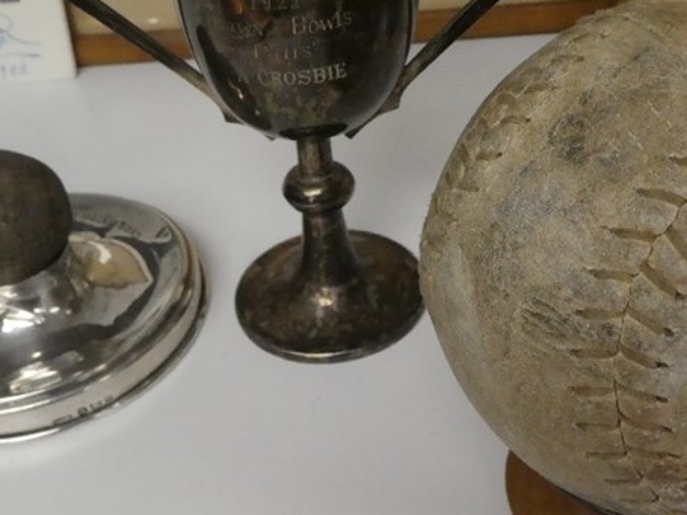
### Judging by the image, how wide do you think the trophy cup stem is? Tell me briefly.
It measures about 5.6 cm.

